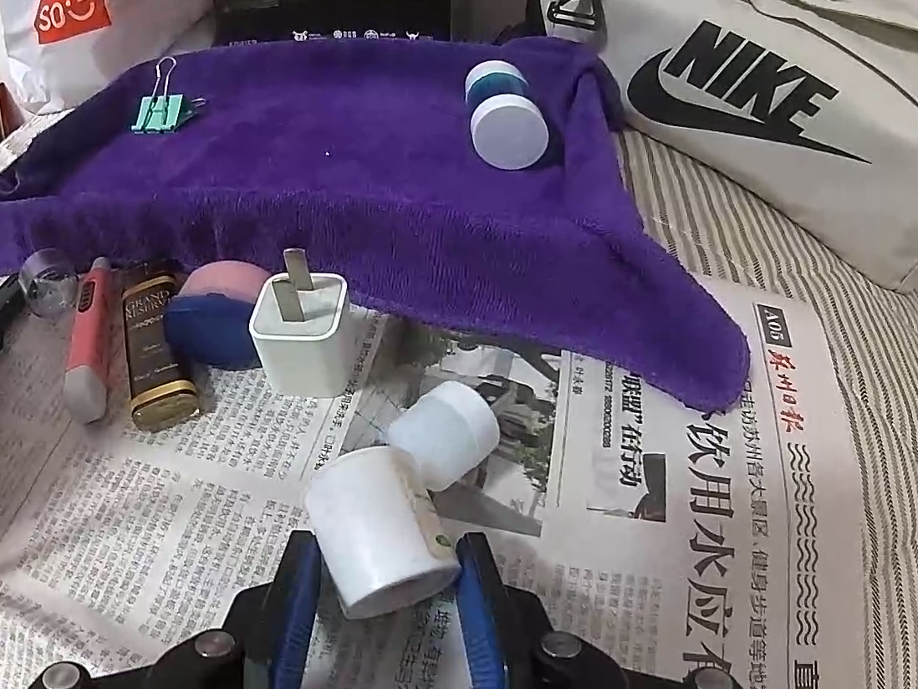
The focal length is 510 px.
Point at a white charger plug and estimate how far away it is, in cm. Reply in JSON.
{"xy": [298, 333], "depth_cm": 14.0}
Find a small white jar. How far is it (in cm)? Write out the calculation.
Pixel: (449, 433)
Endpoints: (417, 401), (475, 467)
Size in the image = √((475 - 417)² + (467 - 401)²) = 88 px
Real size ≈ 2.2 cm
Depth = focal length × real size / size in the image = 510 × 2.2 / 88 = 12.8 cm
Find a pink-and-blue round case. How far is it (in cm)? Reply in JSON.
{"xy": [214, 315], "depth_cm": 15.4}
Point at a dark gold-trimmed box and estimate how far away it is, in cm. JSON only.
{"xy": [155, 358], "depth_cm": 16.0}
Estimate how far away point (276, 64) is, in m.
0.289
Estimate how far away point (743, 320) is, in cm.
16.2
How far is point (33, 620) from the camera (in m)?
0.116
